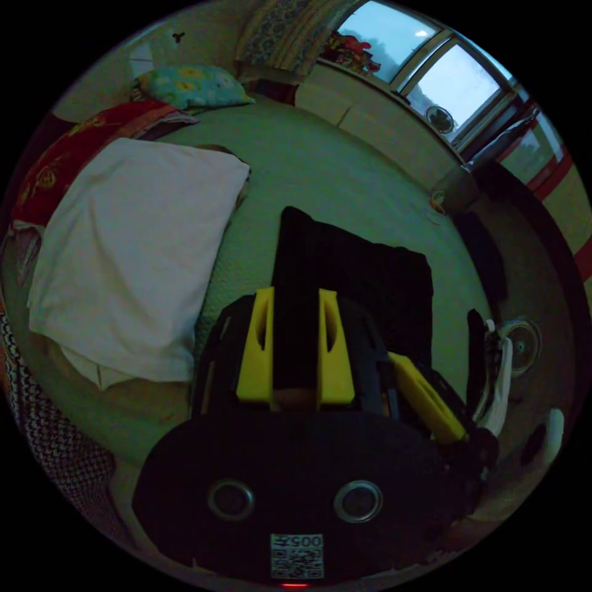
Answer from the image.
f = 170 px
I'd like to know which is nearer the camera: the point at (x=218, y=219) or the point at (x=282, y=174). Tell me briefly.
Pretty sure it's the point at (x=218, y=219).

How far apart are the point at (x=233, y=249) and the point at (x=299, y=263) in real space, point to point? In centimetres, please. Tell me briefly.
About 13.2 cm, straight-line.

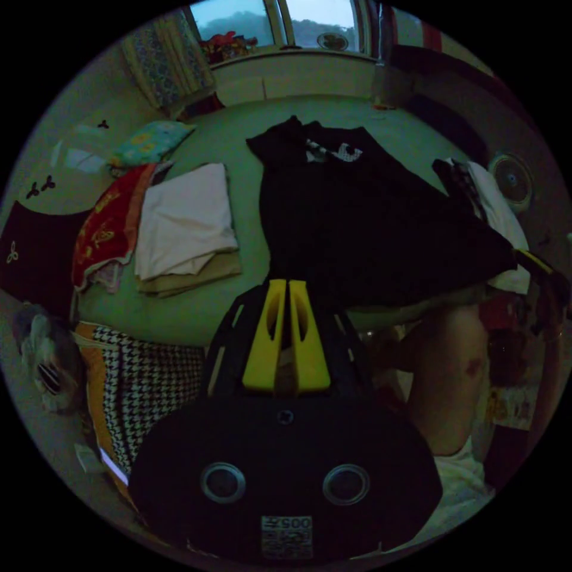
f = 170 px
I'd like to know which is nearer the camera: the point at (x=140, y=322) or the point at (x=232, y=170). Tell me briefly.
Pretty sure it's the point at (x=140, y=322).

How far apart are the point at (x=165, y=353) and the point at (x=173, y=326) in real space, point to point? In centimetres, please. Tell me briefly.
About 43.0 cm, straight-line.

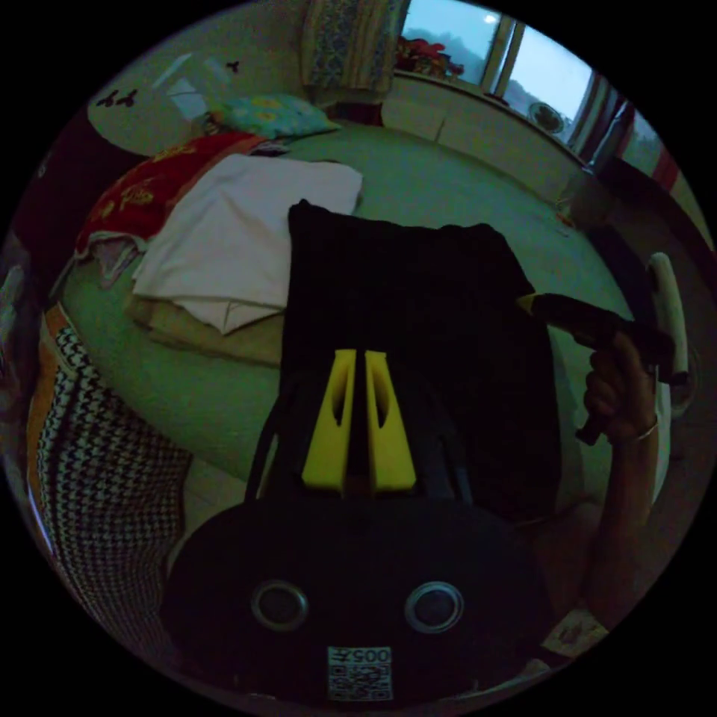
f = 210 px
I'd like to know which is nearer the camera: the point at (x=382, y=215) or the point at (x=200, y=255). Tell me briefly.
Pretty sure it's the point at (x=200, y=255).

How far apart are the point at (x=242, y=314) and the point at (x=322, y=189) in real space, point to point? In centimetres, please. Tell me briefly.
About 33.4 cm, straight-line.

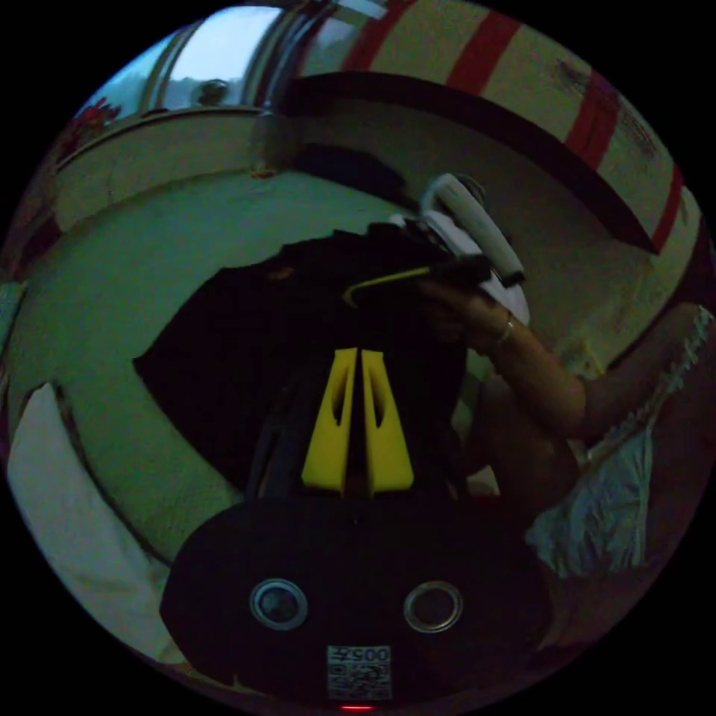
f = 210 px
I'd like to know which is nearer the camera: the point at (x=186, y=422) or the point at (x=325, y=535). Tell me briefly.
Pretty sure it's the point at (x=325, y=535).

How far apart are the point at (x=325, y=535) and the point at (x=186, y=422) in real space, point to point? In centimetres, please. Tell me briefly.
About 29.8 cm, straight-line.

